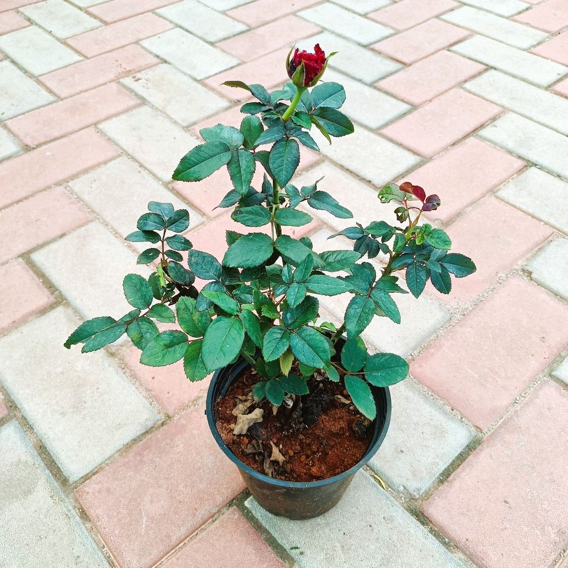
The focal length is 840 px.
The pot rim is at a depth of 666 mm.
The potted rose plant is at a depth of 636 mm.
The black plastic pot at pixel (294, 491) is at a depth of 687 mm.
Point (269, 125) is at a depth of 579 mm.
Point (419, 438) is at a depth of 825 mm.
Point (193, 413) is at a depth of 846 mm.
In camera coordinates, point (278, 422) has a depth of 728 mm.
The distance separating the black plastic pot at pixel (294, 491) and the pot rim at pixel (285, 482) is roughly 25 mm.
